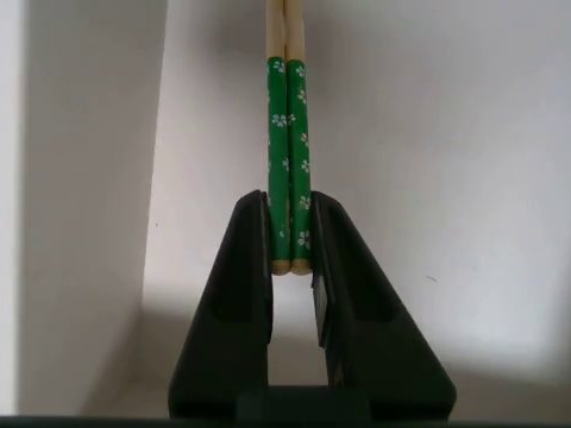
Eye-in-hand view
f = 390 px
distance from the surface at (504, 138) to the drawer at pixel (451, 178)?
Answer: 1.7 in
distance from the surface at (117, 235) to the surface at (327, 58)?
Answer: 7.1 in
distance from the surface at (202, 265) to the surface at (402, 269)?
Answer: 5.8 in
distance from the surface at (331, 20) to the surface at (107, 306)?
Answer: 9.4 in
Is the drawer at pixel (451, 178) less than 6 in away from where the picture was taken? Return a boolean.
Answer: false
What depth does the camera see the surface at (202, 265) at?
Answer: 11.6 in
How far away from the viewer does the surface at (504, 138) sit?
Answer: 10.6 in
